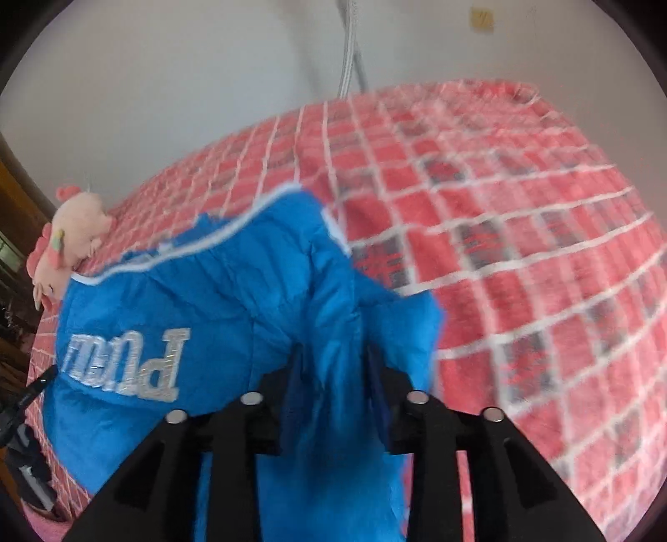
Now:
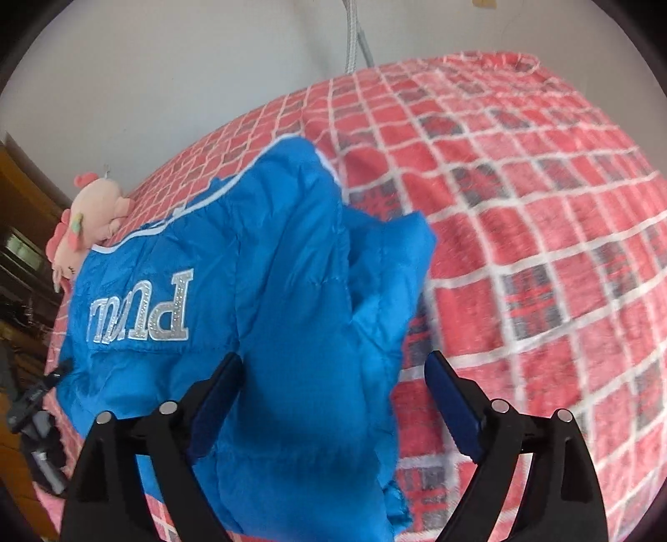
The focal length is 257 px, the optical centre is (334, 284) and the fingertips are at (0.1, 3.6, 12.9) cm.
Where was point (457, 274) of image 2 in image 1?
[458, 344]
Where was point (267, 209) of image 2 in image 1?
[279, 289]
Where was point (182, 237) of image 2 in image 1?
[175, 291]
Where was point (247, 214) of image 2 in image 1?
[256, 288]
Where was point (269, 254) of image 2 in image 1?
[289, 342]
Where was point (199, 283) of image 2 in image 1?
[197, 347]
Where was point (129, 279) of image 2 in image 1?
[116, 322]
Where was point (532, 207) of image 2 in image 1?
[532, 269]
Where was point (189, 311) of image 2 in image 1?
[185, 374]
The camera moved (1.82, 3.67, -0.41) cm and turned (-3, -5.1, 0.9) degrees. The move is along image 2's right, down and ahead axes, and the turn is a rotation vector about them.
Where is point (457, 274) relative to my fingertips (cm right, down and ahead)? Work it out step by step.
Match in image 1: (458, 344)
Lens distortion: too large to triangulate
Depth by eye ≈ 14.6 cm
Right of the camera ≈ 7.6 cm
Down from the camera ≈ -0.6 cm
Offset = (right, down, depth) - fingertips = (7.6, -0.6, 14.6) - (0.1, 3.6, 12.9) = (7.5, -4.2, 1.7) cm
Between the fingers? no
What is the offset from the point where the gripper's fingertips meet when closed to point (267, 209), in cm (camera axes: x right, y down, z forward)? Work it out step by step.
Match in image 1: (279, 289)
Lens distortion: too large to triangulate
Depth by eye ≈ 14.7 cm
Right of the camera ≈ -4.0 cm
Down from the camera ≈ -4.5 cm
Offset = (right, down, depth) - fingertips = (-4.0, -4.5, 14.7) - (0.1, 3.6, 12.9) = (-4.1, -8.1, 1.8) cm
Between the fingers? no
